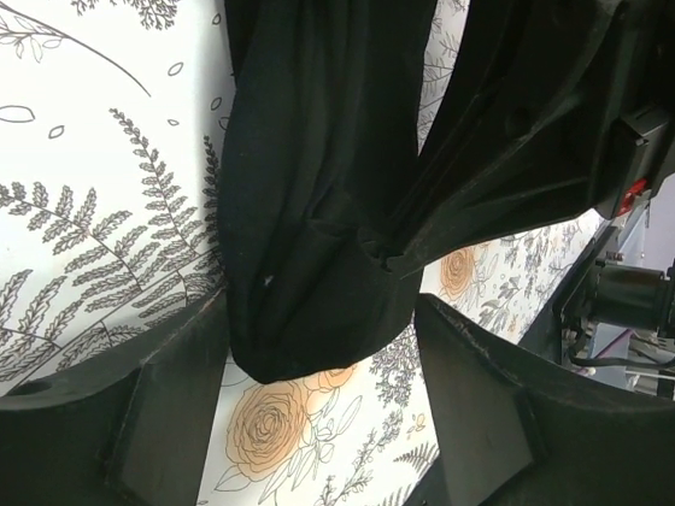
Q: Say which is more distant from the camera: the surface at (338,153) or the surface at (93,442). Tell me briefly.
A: Looks like the surface at (338,153).
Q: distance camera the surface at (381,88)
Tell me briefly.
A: I'd estimate 18.4 centimetres.
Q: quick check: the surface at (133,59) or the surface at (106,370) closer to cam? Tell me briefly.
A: The surface at (106,370), I think.
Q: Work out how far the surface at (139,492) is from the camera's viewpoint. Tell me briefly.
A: The surface at (139,492) sits about 8.0 centimetres away.
